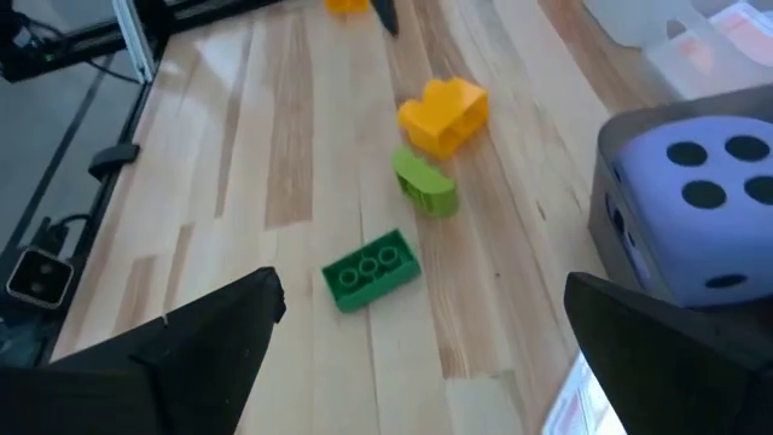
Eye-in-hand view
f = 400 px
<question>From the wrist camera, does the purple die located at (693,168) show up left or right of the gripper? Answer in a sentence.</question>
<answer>The purple die located at (693,168) lies to the gripper's right.</answer>
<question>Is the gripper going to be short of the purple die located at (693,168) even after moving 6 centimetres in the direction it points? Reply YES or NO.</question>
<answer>YES.</answer>
